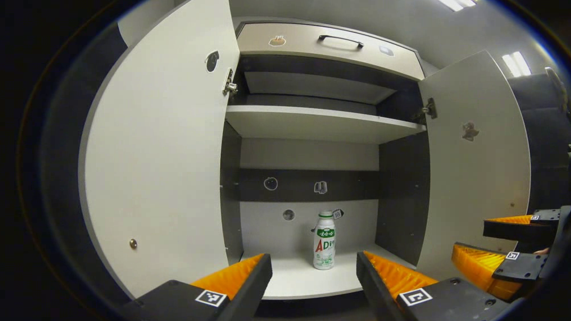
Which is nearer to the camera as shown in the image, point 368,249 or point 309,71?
point 309,71

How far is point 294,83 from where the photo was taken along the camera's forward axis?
1.718ft

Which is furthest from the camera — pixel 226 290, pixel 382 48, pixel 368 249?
pixel 368 249

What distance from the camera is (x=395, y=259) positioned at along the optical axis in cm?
41.5

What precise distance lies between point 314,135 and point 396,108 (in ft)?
0.966

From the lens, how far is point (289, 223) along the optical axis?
57.7cm

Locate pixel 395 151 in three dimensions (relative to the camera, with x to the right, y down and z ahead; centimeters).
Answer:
(35.1, -3.7, 50.8)

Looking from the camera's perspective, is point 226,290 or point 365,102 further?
point 365,102

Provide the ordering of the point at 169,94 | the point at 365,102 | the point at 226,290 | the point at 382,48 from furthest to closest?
the point at 365,102, the point at 382,48, the point at 169,94, the point at 226,290

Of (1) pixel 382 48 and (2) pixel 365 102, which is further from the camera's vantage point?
(2) pixel 365 102

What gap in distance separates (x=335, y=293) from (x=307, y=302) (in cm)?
25.0

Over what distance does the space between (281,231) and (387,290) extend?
0.544 meters

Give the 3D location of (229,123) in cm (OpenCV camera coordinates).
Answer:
(-14.4, -10.5, 43.9)

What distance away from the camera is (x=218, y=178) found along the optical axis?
1.027 feet

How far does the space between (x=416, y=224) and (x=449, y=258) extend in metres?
0.163

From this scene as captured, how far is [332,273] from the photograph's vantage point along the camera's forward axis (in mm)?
405

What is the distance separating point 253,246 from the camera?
22.39 inches

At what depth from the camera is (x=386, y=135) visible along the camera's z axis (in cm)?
46.9

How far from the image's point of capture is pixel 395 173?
0.504m

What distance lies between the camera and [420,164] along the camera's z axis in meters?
0.381

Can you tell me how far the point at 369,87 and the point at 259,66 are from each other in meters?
0.337

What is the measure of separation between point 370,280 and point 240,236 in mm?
531

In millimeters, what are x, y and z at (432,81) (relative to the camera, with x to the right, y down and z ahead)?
(355, -237, 303)
